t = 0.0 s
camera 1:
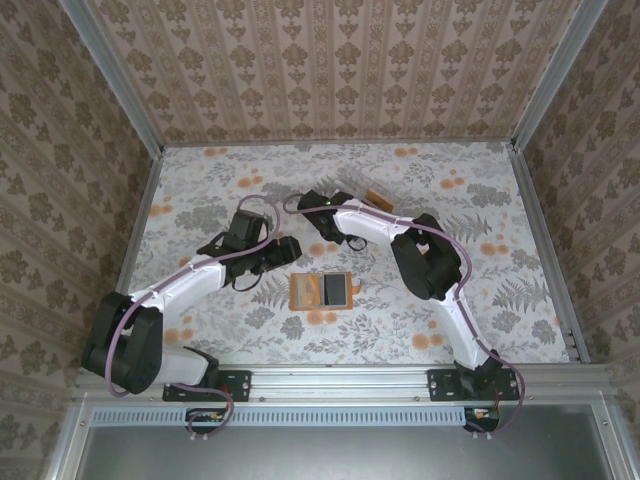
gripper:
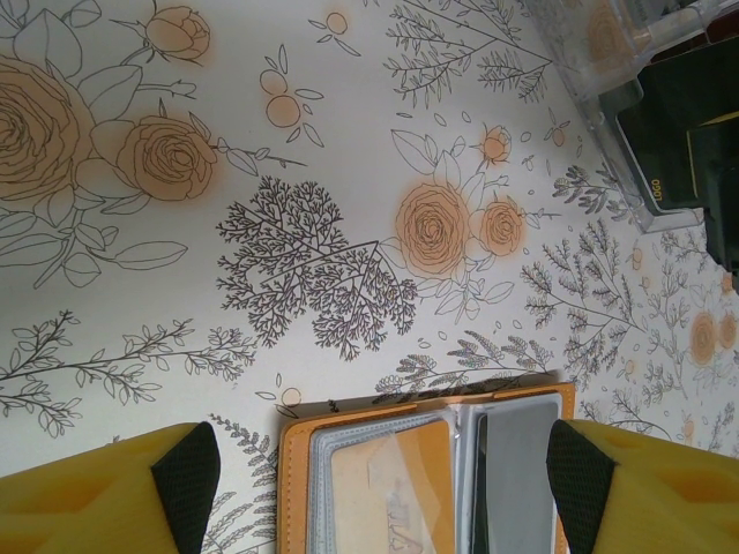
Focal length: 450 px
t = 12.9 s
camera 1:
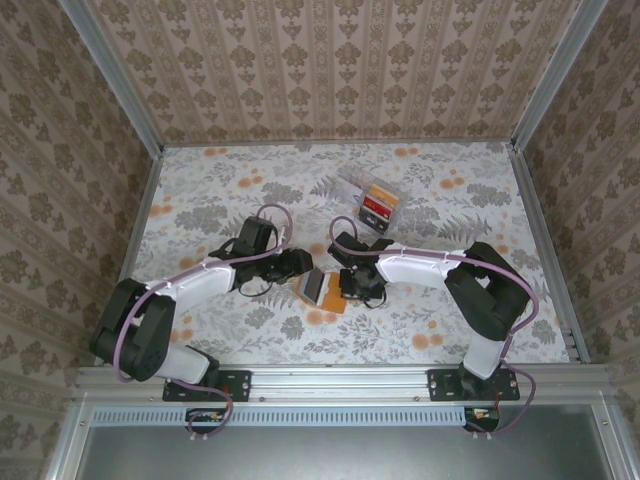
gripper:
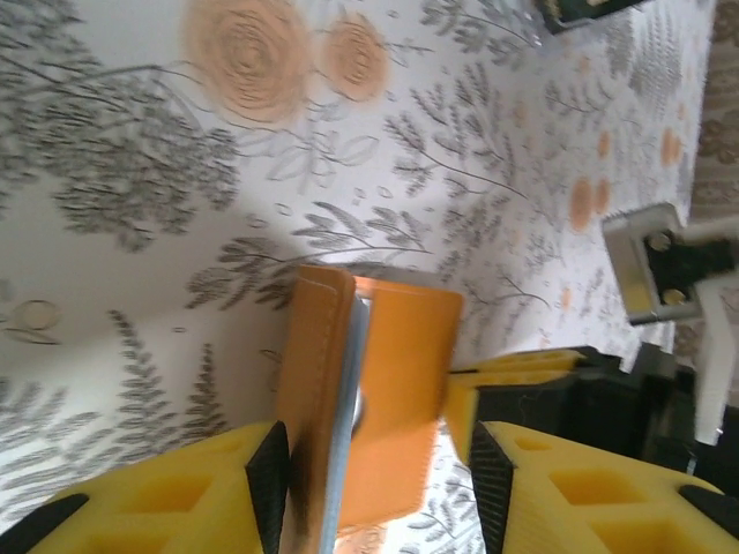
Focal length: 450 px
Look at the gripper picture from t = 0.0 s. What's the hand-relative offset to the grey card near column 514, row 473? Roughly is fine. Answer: right 64mm, down 102mm and forward 79mm
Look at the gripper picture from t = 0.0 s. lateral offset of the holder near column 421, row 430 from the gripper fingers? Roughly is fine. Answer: right 17mm
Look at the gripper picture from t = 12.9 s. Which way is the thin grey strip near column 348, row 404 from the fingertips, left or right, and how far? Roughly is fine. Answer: left 7mm
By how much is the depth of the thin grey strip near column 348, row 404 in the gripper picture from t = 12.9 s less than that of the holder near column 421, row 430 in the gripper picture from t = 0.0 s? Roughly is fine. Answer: 81mm
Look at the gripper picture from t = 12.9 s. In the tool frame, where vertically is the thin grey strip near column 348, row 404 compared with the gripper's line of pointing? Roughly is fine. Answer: up 4mm
